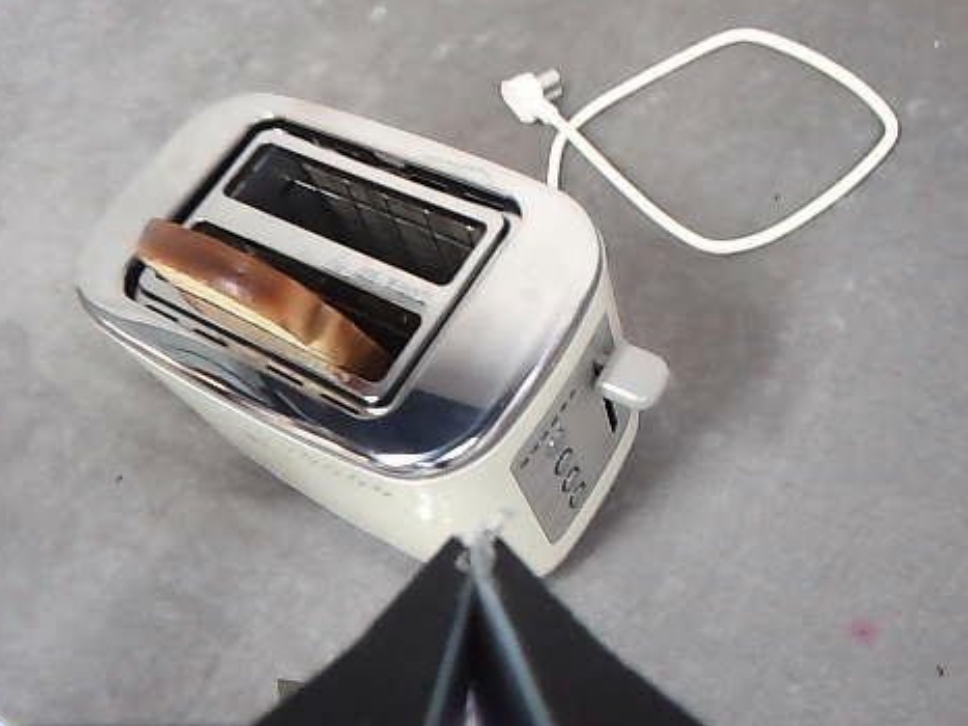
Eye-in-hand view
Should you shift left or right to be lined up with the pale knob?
Right
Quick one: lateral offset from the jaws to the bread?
Left 8.2 cm
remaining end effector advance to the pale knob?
26.4 cm
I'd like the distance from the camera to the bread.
35.4 cm
